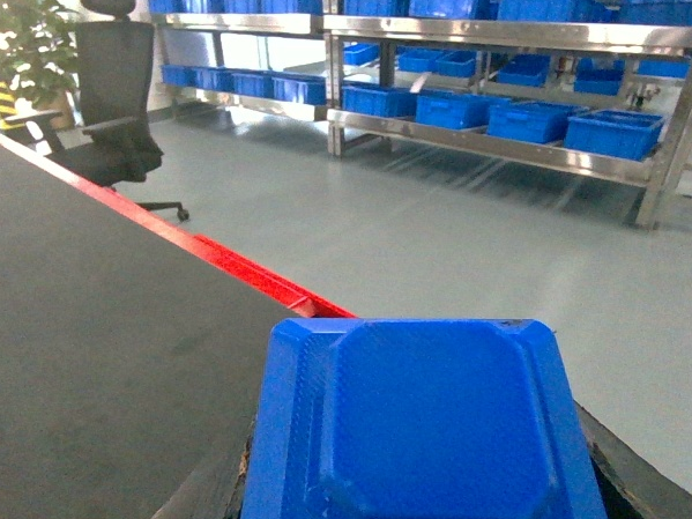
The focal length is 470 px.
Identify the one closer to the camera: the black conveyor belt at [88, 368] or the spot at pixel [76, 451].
spot at pixel [76, 451]
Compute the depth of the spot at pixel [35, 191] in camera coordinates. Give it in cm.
81.9
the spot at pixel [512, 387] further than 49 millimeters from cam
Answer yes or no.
Yes.
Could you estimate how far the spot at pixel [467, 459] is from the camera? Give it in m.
0.062
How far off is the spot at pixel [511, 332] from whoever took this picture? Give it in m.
0.074
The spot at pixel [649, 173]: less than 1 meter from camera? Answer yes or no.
No.
